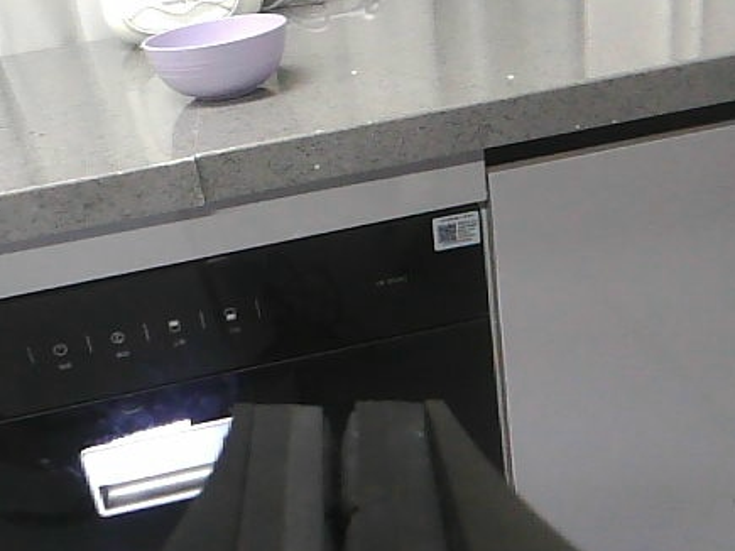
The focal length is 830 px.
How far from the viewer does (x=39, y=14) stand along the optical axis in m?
1.167

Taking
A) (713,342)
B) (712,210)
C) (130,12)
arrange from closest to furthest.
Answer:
(712,210)
(713,342)
(130,12)

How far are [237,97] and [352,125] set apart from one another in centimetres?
17.5

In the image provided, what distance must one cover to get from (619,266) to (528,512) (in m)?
0.680

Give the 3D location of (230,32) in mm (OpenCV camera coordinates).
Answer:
(-135, -241, 819)

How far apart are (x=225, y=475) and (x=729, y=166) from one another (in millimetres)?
705

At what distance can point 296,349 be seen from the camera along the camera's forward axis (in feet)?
2.369

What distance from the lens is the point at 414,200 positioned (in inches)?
26.66

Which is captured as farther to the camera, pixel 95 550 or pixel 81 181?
pixel 95 550

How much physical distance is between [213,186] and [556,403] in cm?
37.8

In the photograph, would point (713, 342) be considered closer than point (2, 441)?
No

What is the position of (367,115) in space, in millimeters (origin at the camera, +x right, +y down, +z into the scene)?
(1, -126, 655)

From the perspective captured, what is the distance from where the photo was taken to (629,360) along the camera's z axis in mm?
783

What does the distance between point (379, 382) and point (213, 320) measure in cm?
15.8

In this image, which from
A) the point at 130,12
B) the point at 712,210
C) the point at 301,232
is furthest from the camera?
the point at 130,12

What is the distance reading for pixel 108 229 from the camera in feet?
2.108

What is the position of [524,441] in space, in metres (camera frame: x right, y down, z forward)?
(0.147, 0.156, 0.800)

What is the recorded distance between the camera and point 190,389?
72.4cm

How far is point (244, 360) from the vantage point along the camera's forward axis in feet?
2.363

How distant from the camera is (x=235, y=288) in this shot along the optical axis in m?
0.690

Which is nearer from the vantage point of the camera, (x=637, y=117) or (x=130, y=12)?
(x=637, y=117)

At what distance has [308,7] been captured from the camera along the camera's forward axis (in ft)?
3.833

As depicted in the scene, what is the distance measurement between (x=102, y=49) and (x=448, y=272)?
0.654m
